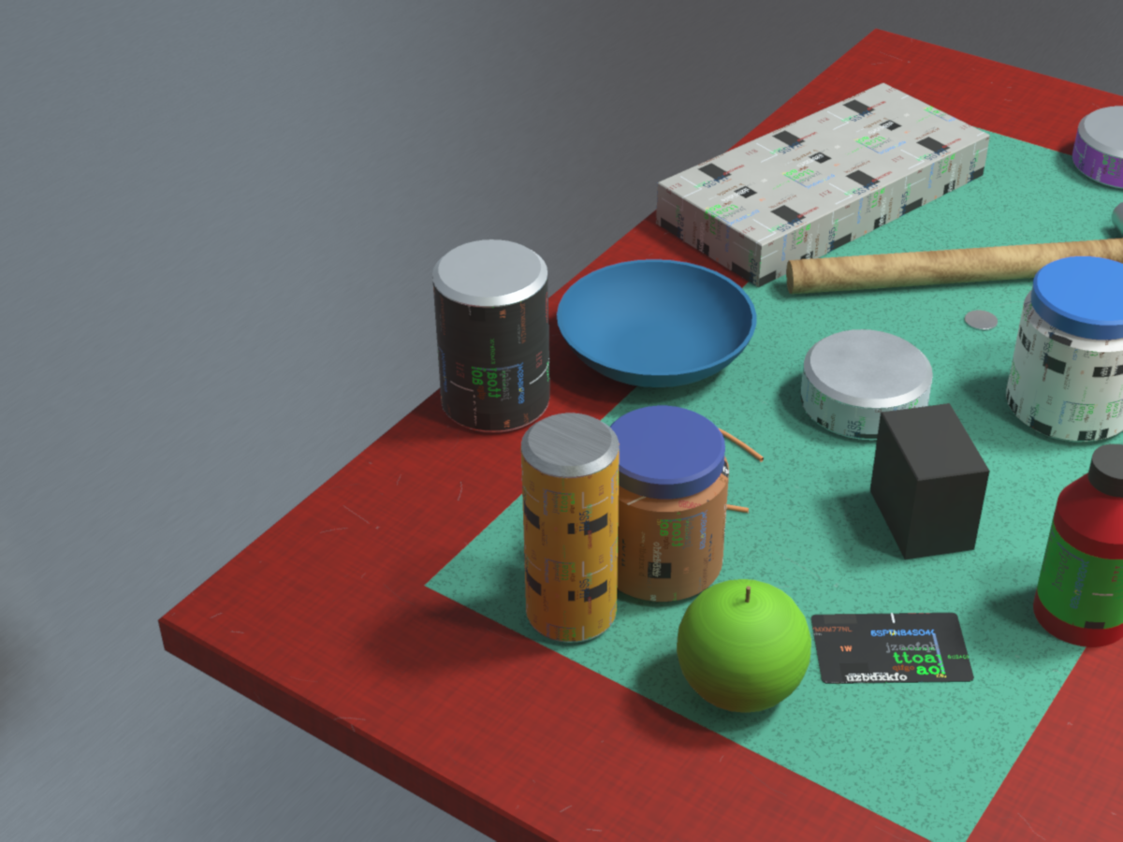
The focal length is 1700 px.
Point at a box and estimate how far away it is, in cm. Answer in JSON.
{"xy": [928, 481], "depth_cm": 99.4}
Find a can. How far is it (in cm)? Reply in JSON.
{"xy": [570, 526], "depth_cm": 91.9}
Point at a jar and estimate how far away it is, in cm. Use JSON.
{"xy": [669, 502], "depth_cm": 95.5}
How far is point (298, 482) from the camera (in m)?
2.166
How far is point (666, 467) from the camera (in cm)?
95.4
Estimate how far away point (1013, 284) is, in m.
1.261
